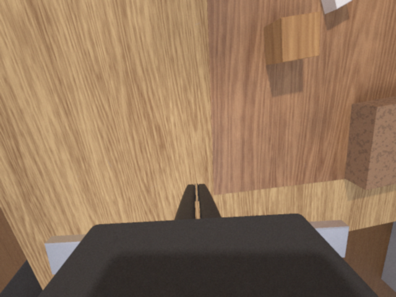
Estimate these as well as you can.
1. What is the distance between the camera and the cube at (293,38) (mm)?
194
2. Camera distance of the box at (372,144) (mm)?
246
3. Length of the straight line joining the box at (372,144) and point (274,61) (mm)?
156
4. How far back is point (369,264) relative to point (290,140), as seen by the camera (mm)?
1073
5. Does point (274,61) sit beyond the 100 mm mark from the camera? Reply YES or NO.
YES
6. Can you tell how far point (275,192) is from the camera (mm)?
292
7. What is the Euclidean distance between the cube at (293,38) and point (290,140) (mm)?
122
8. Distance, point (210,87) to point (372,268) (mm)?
1799
